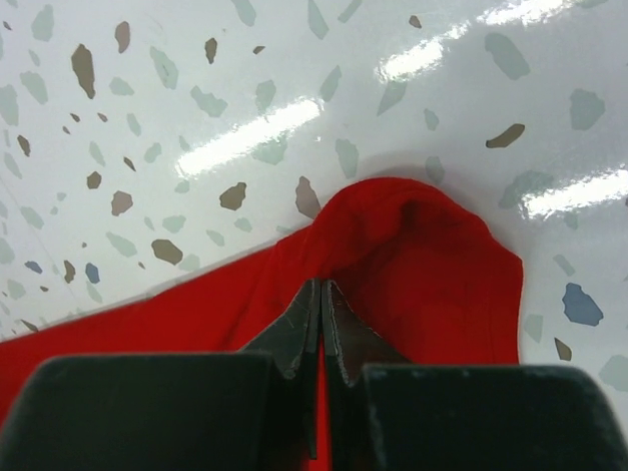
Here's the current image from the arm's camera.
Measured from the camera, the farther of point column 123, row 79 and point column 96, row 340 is point column 96, row 340.
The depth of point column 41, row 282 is 285 millimeters.
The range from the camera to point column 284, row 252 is 184 millimeters.
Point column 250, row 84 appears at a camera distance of 174 millimeters.
